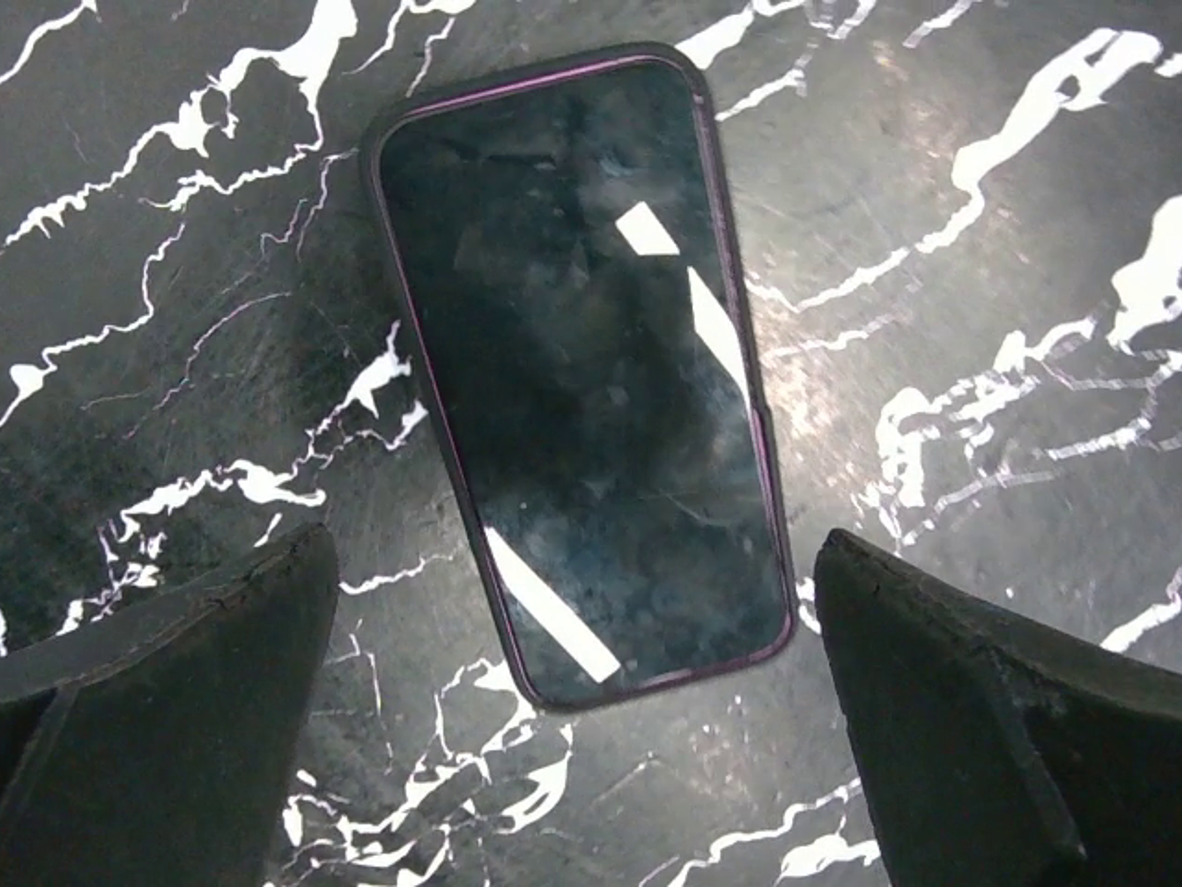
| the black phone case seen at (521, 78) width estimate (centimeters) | 7.5 |
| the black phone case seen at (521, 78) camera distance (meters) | 0.163 |
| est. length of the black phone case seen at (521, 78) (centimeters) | 15.1 |
